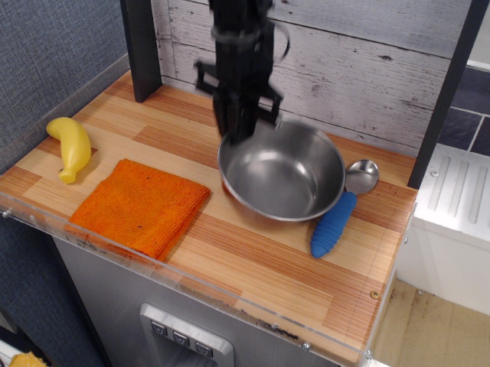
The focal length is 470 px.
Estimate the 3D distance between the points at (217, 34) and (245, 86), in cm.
5.0
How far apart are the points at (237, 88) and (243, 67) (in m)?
0.019
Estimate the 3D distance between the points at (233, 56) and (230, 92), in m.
0.048
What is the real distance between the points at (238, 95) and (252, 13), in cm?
7.8
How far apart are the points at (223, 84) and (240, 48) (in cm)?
4.1
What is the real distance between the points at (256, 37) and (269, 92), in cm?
4.6
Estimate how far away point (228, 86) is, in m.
0.405
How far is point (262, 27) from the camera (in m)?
0.387
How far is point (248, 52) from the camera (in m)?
0.387
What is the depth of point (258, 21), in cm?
38.9
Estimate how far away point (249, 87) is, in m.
0.398
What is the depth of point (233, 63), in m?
0.389
